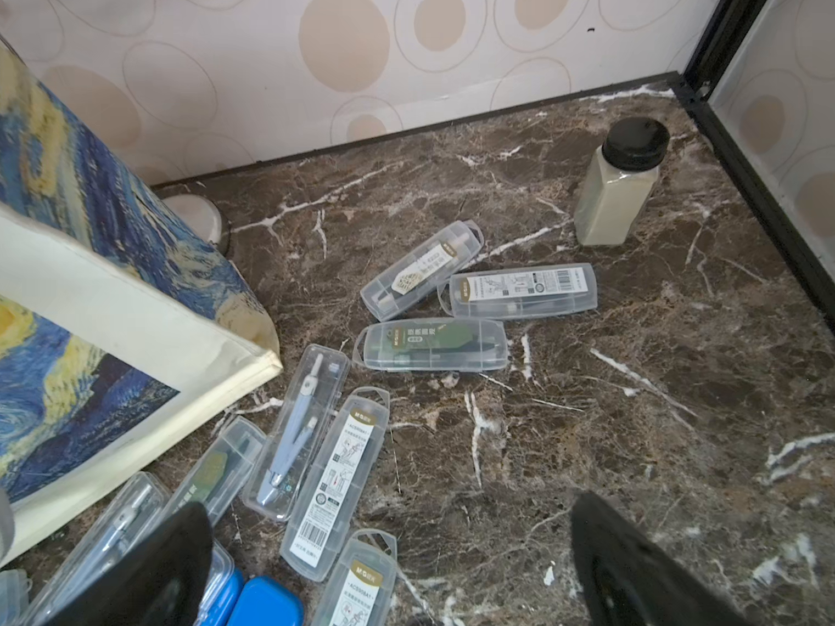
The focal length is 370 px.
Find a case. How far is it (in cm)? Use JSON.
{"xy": [326, 502], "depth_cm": 28.8}
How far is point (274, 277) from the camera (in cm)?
41.8
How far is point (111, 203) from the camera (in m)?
0.206
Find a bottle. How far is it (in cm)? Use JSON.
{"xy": [623, 168], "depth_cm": 28.1}
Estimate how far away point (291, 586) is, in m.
0.284
